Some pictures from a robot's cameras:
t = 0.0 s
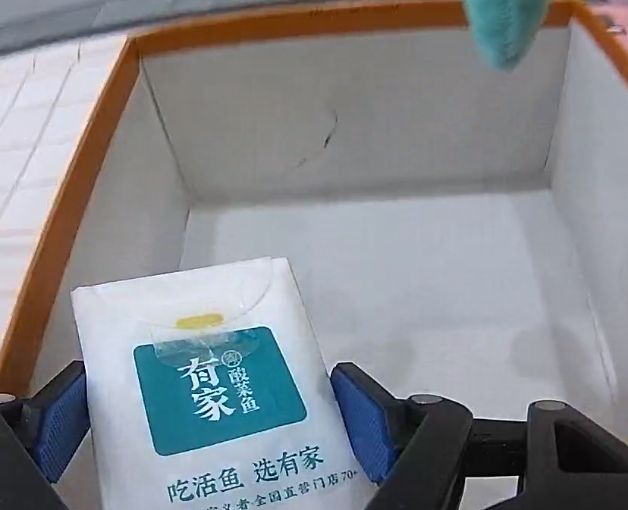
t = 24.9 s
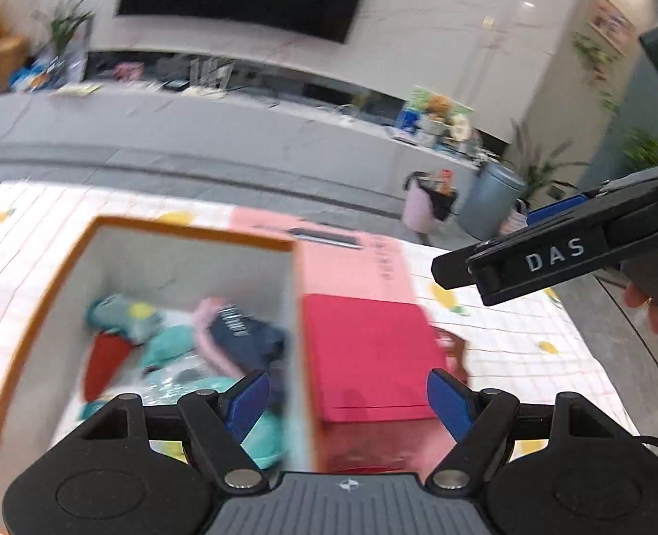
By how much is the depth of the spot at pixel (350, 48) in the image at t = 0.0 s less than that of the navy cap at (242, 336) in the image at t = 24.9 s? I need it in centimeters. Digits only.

9.1

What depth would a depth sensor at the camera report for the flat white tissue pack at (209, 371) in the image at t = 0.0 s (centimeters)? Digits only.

12.4

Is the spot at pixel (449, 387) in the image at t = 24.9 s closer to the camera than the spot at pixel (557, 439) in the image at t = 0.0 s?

no

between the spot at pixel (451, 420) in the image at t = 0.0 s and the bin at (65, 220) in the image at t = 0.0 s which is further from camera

bin at (65, 220) in the image at t = 0.0 s

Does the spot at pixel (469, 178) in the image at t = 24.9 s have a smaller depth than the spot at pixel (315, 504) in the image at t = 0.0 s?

no

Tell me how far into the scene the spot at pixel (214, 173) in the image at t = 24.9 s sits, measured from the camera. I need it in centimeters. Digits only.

151.1

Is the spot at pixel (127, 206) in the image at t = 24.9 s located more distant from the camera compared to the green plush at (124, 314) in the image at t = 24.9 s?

yes

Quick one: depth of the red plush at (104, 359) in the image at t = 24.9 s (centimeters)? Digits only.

27.5

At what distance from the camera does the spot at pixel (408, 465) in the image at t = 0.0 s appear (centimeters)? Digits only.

8.1

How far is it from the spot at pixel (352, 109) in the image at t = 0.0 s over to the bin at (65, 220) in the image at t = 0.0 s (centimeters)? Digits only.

14.2

